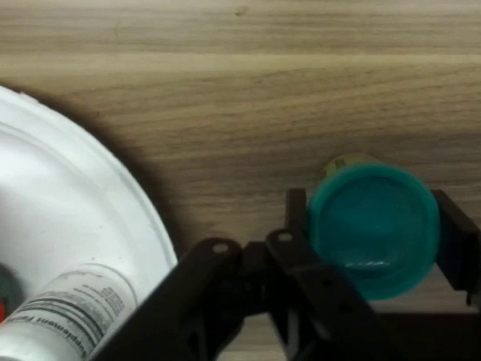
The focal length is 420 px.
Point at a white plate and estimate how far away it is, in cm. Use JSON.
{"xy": [73, 215], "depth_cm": 21.1}
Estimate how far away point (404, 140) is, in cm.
20.0
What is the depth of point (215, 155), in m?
0.20
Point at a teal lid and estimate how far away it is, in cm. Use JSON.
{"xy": [373, 207], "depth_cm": 15.4}
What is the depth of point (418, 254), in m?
0.15
